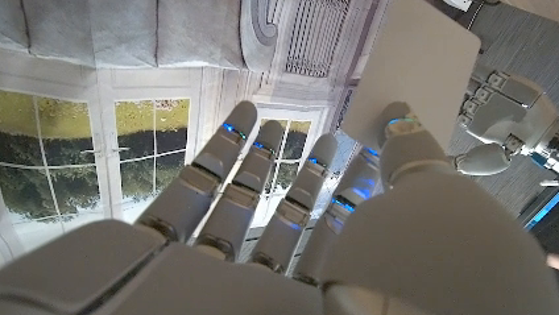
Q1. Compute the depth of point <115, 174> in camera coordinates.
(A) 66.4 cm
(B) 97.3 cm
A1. A

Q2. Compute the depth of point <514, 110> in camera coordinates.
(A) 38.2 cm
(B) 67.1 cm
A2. A

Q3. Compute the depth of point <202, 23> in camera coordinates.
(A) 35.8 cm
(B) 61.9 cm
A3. B

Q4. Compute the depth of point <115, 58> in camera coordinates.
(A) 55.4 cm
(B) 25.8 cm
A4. A

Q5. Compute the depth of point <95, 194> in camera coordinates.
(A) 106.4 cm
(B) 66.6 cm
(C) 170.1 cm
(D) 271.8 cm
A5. B

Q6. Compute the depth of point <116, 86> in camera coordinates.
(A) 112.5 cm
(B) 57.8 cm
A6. B

